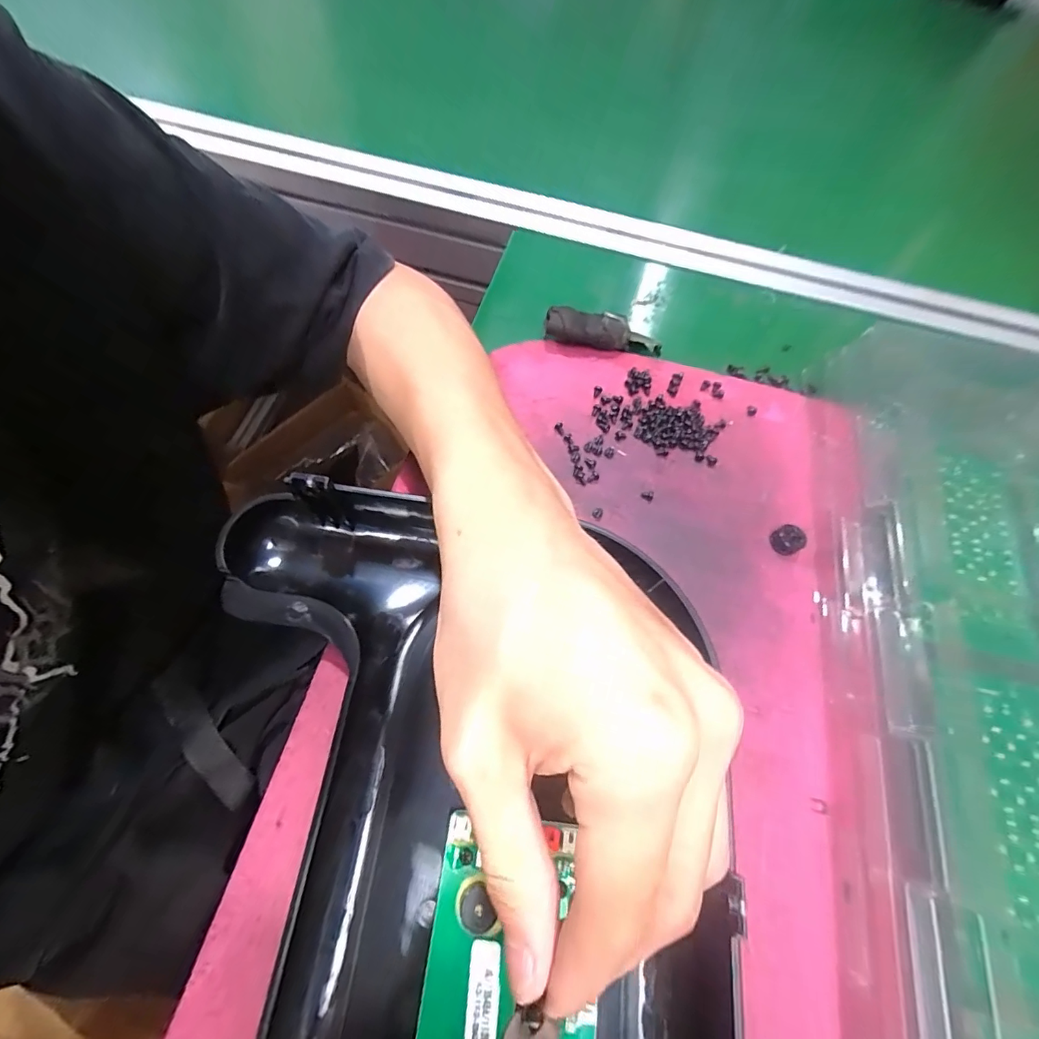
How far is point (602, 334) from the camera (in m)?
0.28
